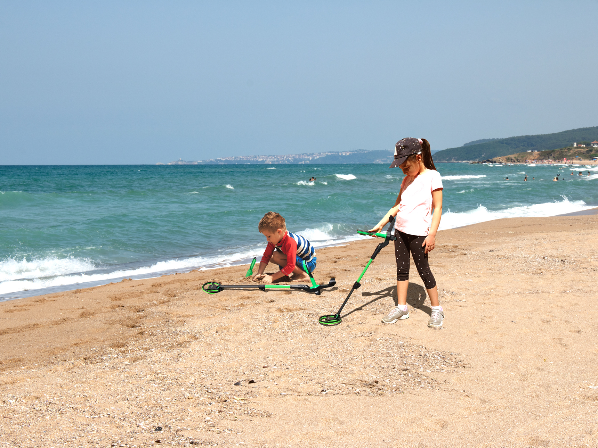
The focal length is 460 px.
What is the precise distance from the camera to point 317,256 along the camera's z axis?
9165 millimetres

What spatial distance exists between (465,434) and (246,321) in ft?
8.40

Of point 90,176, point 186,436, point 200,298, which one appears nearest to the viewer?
point 186,436

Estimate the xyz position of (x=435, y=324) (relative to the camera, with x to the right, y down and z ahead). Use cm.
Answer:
(128, 94, 428)

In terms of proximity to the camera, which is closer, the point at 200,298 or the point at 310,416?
the point at 310,416

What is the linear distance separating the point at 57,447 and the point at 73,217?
15.6 meters

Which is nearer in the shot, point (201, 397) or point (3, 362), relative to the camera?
point (201, 397)

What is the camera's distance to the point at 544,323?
4268 mm

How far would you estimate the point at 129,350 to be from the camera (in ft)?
13.6

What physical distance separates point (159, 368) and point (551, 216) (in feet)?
51.7

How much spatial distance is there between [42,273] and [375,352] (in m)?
7.49

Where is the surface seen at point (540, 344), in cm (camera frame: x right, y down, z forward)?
(207, 103, 387)

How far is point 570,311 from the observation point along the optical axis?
4.53 m

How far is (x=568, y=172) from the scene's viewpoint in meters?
62.3

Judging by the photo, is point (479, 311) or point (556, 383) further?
point (479, 311)

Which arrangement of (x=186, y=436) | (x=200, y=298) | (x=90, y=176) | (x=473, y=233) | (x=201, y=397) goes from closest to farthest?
(x=186, y=436) → (x=201, y=397) → (x=200, y=298) → (x=473, y=233) → (x=90, y=176)

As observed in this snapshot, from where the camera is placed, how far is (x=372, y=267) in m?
7.11

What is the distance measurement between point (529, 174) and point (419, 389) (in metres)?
67.2

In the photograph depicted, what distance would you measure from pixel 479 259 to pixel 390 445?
5.09 m

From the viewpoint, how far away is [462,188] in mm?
31798

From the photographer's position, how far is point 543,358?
3.62 metres

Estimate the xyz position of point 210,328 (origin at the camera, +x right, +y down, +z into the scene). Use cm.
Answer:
(-88, 103, 458)

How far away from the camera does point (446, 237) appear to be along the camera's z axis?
11017 mm
